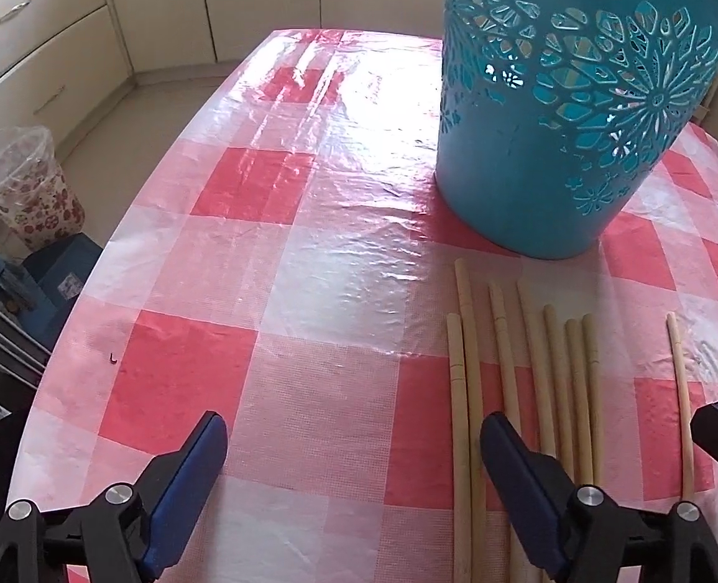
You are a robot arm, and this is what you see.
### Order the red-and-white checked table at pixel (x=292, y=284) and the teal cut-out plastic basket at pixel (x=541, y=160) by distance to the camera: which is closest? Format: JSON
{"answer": "teal cut-out plastic basket"}

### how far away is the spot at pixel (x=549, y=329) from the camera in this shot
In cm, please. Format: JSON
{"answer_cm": 15.0}

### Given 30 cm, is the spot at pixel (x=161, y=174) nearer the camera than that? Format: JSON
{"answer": true}

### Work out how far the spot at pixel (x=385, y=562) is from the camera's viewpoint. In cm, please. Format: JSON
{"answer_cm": 9.9}

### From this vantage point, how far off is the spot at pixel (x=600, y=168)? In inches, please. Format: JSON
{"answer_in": 4.7}

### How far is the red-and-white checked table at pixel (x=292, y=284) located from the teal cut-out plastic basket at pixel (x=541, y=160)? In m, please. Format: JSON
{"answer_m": 0.111}

